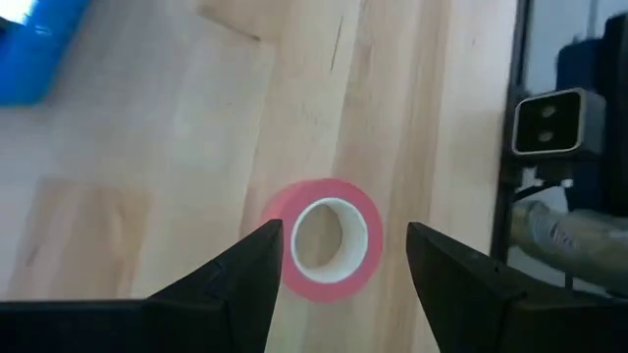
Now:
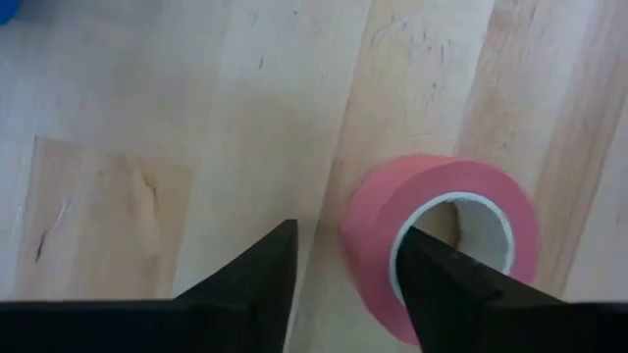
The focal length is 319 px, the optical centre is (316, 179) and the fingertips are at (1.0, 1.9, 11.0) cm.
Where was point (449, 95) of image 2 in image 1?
[320, 143]
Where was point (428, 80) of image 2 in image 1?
[308, 136]
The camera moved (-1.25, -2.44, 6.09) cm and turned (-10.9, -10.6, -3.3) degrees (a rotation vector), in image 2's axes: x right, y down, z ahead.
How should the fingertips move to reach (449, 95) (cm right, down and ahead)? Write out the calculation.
Match in image 1: (320, 143)
Lens distortion: small
Without the rotation = (320, 143) rotated by (10.9, 10.6, 3.3) degrees = (385, 80)
Disparity in x = 385 − 449 = -64 px
Pixels from centre = 385 − 316 = 69 px
Depth = (focal length × move right − pixels from centre × move ahead) ÷ disparity = (319 × (-1.25) − 69 × 6.09) ÷ (-64) = (-398.75 − 420.21) ÷ (-64) = -818.96 ÷ (-64) = 12.8 cm
Right of the camera = (x − centre x) × depth ÷ focal length = (449 − 316) × 12.8 ÷ 319 = 5.3 cm
Down from the camera = (y − centre y) × depth ÷ focal length = (95 − 179) × 12.8 ÷ 319 = -3.4 cm
From the fingertips = (right, down, depth) − fingertips = (5.3, -3.4, 12.8) − (1.0, 1.9, 11.0) = (4.3, -5.3, 1.8) cm
Would the fingertips close on that exact spot? no
